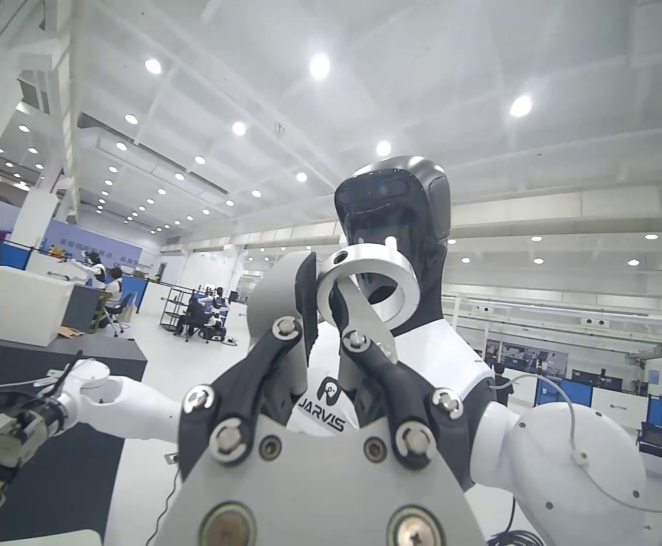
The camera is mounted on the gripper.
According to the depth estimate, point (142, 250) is 6.74 m from the camera.
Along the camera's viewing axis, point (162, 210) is 7.45 m out.
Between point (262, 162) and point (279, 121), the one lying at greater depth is point (262, 162).
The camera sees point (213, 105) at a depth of 4.38 m.
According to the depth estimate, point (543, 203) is 4.50 m from the camera.
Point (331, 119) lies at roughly 4.21 m from the camera.
